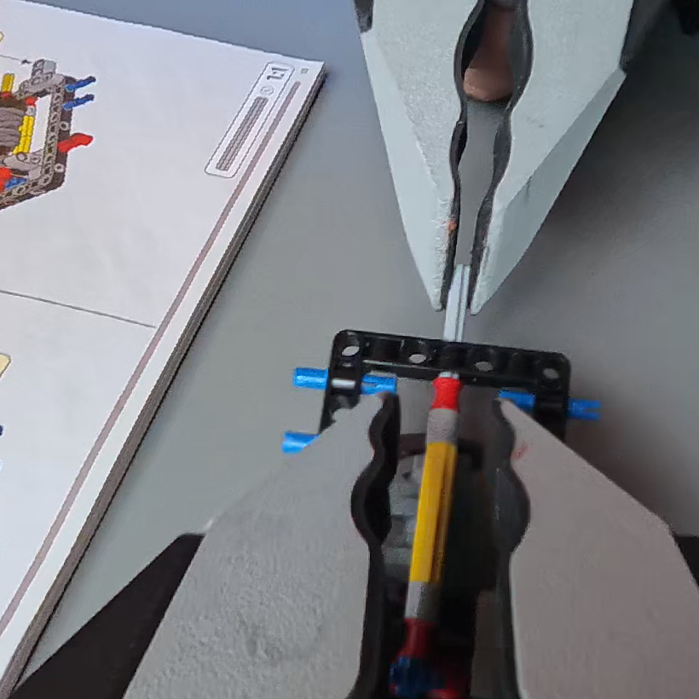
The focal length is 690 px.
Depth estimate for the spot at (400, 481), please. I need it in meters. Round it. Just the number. 0.15
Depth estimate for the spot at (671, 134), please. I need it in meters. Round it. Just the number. 0.26
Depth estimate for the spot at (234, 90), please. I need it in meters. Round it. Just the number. 0.28
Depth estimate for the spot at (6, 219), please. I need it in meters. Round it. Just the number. 0.25
